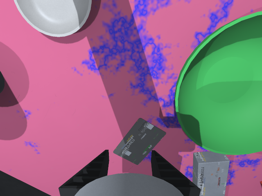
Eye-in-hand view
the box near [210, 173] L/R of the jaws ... right
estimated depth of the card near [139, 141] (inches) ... 10.9
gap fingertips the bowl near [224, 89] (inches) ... 6.6
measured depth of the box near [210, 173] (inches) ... 10.5
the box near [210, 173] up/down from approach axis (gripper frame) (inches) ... 4.2 down
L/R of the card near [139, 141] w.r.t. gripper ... right
